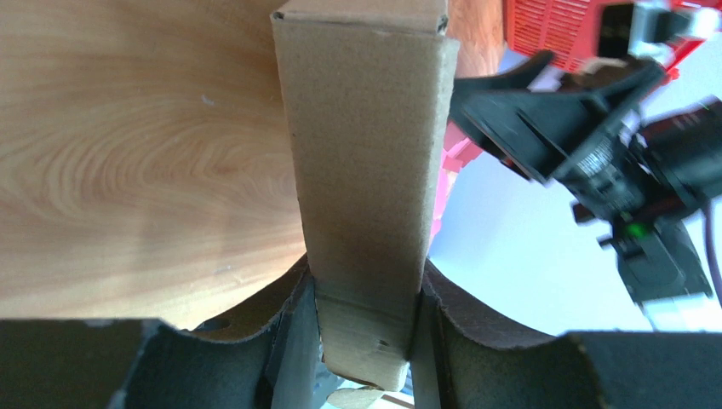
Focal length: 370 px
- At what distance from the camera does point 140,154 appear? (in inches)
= 5.0
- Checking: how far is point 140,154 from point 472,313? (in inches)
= 4.7
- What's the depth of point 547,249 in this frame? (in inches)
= 29.4
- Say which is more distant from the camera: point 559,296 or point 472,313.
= point 559,296
